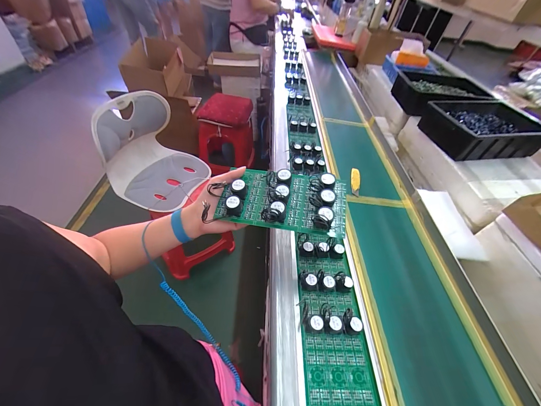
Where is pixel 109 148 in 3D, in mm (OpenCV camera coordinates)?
(-582, -197, 820)

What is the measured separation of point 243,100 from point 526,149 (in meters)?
1.387

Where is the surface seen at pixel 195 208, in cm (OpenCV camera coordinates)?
(-11.8, 0.8, 35.9)

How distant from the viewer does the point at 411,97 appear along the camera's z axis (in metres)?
0.781

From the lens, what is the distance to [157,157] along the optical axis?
3.490ft

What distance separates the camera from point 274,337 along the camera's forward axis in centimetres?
35.9

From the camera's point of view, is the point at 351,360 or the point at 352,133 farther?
the point at 352,133

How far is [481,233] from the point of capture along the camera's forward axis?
1.753 ft

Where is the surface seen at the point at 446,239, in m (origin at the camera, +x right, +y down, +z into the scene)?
(0.396, 0.082, 0.510)

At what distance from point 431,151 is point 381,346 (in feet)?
1.979

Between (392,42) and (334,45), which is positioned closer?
(392,42)

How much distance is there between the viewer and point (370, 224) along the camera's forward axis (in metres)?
0.587

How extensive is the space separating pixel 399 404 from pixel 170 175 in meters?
1.039

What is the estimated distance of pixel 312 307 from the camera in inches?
15.82

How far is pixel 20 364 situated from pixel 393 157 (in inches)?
34.40

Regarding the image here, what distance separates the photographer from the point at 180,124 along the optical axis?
1520mm

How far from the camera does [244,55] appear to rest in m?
2.028

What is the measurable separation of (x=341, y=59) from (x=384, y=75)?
0.403 meters

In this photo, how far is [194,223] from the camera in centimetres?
36.1

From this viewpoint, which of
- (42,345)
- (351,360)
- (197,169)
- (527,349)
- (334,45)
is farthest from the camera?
(334,45)

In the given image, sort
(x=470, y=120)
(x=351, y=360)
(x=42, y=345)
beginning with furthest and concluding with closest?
(x=470, y=120), (x=351, y=360), (x=42, y=345)

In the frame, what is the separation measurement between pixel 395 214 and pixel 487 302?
0.865ft

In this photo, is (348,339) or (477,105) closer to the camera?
(348,339)
